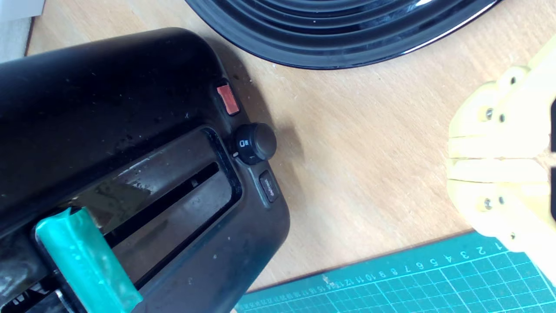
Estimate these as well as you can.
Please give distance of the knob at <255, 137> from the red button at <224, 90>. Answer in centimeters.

5.0 centimeters

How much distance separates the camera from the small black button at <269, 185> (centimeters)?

30.9 centimeters

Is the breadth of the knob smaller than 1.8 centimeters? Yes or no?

No

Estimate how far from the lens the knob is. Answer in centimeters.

27.6 centimeters

